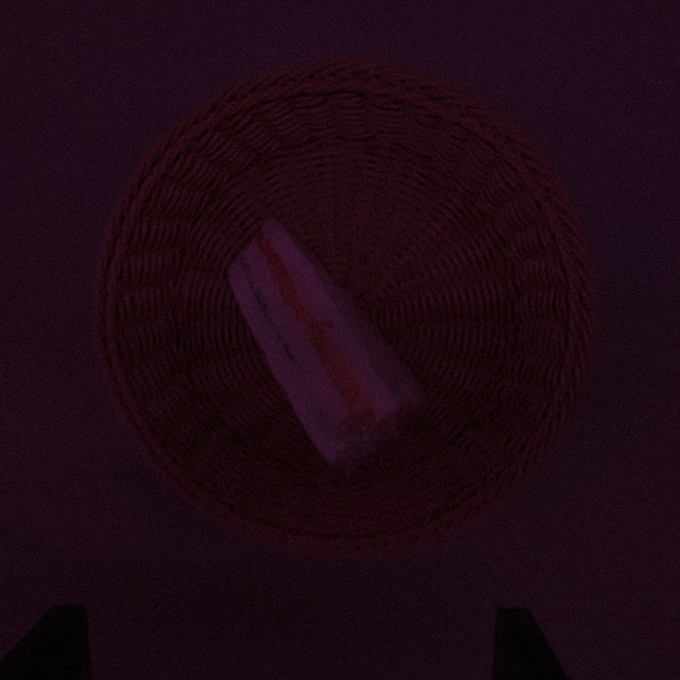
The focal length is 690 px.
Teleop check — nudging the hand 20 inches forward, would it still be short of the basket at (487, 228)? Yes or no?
No
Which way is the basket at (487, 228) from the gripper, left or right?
My answer: right.
